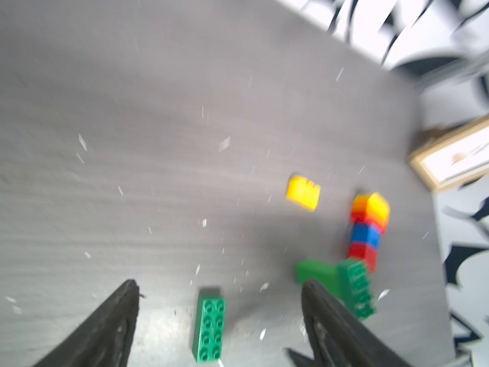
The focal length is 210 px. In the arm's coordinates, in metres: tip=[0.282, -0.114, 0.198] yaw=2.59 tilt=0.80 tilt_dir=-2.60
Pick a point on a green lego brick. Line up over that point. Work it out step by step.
Green lego brick: pixel (208, 338)
Where the gripper would land: (155, 251)
Gap right in the image ≈ 0.065 m
Gap up in the image ≈ -0.095 m
Image right, in the arm's axes = (cos(yaw), sin(yaw)) = (cos(2.59), sin(2.59)) = (-0.852, 0.524)
Image up, in the arm's axes = (-sin(yaw), cos(yaw)) = (-0.524, -0.852)
Move = gap right × image right + gap up × image up = 0.065 × (-0.852, 0.524) + (-0.095) × (-0.524, -0.852) = (-0.006, 0.115) m
New position = tip + move = (0.282, -0.114) + (-0.006, 0.115) = (0.276, 0.001) m
Length of the move = √((-0.006)² + 0.115²) = 0.115 m
Lined up before moving (within 0.02 m)? 0.115 ≥ 0.02, so no
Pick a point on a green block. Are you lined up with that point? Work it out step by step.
Green block: pixel (312, 269)
Where the gripper would land: (155, 251)
Gap right in the image ≈ 0.222 m
Gap up in the image ≈ -0.033 m
Image right, in the arm's axes = (cos(yaw), sin(yaw)) = (cos(2.59), sin(2.59)) = (-0.852, 0.524)
Image up, in the arm's axes = (-sin(yaw), cos(yaw)) = (-0.524, -0.852)
Move = gap right × image right + gap up × image up = 0.222 × (-0.852, 0.524) + (-0.033) × (-0.524, -0.852) = (-0.172, 0.144) m
New position = tip + move = (0.282, -0.114) + (-0.172, 0.144) = (0.110, 0.030) m
Length of the move = √((-0.172)² + 0.144²) = 0.224 m
Lined up (within 0.02 m)? 0.224 ≥ 0.02, so no
